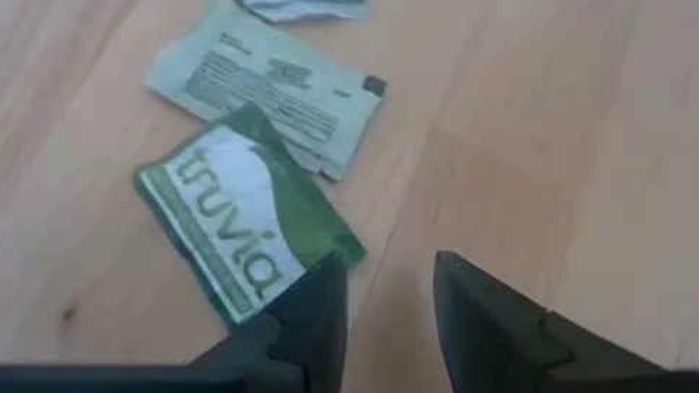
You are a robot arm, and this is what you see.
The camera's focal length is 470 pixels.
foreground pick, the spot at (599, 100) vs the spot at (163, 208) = the spot at (163, 208)
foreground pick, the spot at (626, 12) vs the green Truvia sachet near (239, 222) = the green Truvia sachet near (239, 222)
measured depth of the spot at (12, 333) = 11 cm
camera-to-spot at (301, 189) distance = 12 cm
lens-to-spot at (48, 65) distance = 13 cm
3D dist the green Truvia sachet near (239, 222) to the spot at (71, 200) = 4 cm
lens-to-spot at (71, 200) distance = 12 cm
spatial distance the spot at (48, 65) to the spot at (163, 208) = 5 cm
